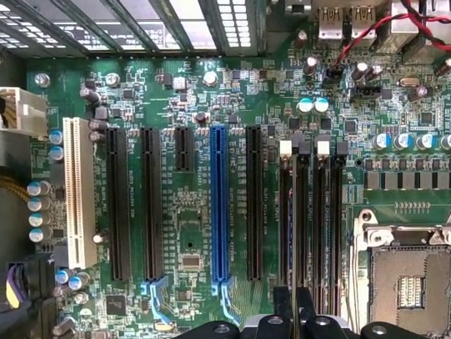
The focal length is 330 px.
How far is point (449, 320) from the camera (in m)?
0.201
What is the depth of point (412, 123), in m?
0.196
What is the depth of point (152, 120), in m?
0.196
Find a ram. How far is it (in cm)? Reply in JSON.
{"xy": [294, 220], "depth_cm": 18.8}
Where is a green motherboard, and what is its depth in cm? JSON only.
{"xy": [191, 226], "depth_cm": 20.0}
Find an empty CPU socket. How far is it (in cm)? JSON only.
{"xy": [412, 287], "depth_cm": 20.1}
